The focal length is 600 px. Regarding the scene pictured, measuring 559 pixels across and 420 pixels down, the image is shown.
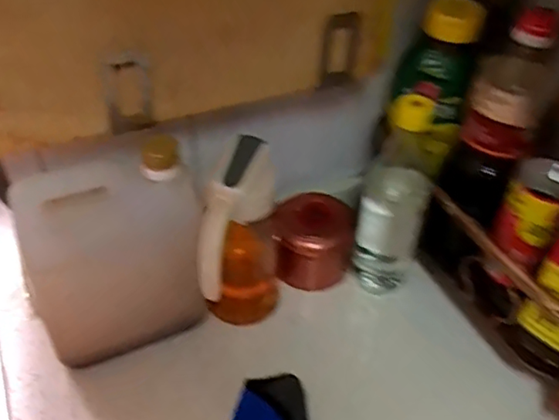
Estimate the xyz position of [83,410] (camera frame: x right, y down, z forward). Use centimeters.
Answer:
(-19.9, 20.4, 61.0)

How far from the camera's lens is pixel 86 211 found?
0.542 meters

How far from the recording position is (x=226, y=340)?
651 mm

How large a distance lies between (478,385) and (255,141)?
34.3cm

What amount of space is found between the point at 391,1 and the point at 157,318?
0.406m

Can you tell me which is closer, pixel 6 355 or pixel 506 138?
pixel 506 138

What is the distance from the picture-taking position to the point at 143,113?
0.522 meters

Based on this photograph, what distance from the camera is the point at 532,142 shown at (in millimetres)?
544

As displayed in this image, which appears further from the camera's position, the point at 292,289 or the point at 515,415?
the point at 292,289

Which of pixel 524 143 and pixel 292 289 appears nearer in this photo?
pixel 524 143

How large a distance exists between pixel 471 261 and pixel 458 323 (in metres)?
0.094

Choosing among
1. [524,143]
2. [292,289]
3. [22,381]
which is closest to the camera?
[524,143]

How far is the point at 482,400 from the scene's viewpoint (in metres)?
0.611

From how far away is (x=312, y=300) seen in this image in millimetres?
695

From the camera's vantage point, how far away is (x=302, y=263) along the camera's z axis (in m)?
0.676

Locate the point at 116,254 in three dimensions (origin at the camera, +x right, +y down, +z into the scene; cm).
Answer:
(-15.9, 4.3, 58.5)

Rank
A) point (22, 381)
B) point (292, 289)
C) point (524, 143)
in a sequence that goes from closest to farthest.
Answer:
point (524, 143) < point (22, 381) < point (292, 289)

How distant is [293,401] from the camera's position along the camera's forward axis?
563 millimetres

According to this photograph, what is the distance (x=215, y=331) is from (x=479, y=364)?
286 millimetres

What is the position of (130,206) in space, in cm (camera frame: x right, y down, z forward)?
(-14.0, -0.3, 56.3)

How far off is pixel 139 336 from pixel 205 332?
2.80 inches

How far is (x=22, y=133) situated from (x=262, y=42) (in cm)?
22.2

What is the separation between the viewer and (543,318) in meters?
0.545
